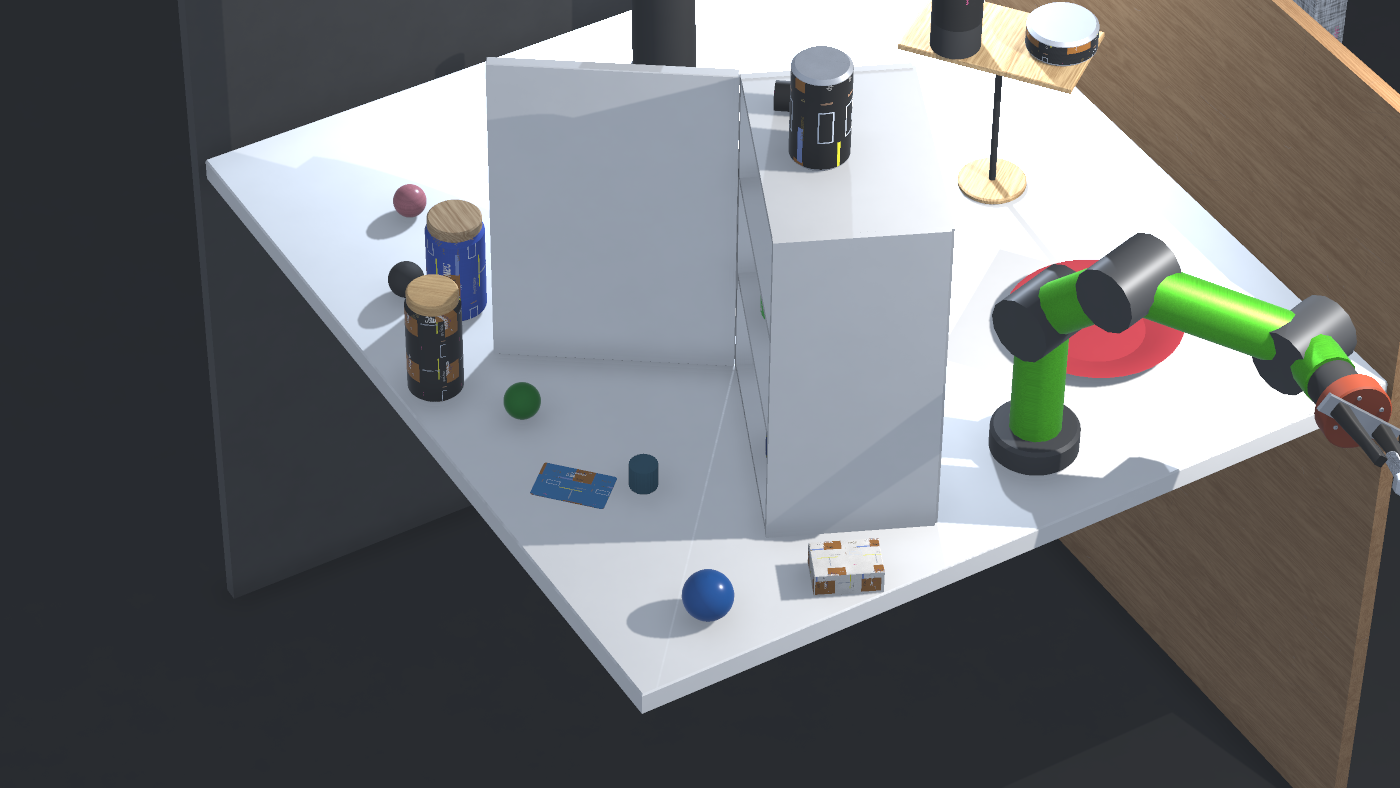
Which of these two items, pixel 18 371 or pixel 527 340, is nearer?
pixel 527 340

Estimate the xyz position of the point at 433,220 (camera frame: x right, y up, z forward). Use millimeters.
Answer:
(-304, 198, 5250)

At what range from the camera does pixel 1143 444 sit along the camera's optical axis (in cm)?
517.8

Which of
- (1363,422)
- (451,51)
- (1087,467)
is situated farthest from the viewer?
(451,51)

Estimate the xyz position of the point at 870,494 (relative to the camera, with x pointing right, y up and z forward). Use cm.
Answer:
(18.7, -11.0, 503.4)

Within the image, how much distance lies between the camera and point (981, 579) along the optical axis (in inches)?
238.86

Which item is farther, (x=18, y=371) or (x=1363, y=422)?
(x=18, y=371)

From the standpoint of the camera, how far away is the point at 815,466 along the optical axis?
16.393 ft

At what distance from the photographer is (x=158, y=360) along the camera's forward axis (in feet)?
20.923

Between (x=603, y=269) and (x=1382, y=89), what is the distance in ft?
2.920

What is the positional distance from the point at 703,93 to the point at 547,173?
0.212 meters

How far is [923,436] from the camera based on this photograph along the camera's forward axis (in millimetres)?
4985

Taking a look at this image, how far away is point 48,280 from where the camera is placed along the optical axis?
650.2 cm

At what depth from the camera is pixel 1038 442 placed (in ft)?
16.823

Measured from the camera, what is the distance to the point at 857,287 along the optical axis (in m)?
4.831

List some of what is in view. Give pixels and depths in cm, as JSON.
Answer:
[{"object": "jar", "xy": [458, 251], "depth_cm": 524.7}, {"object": "cap", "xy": [643, 474], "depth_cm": 508.9}]

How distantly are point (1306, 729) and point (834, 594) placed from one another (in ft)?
3.150

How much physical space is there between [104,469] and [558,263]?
4.065 ft
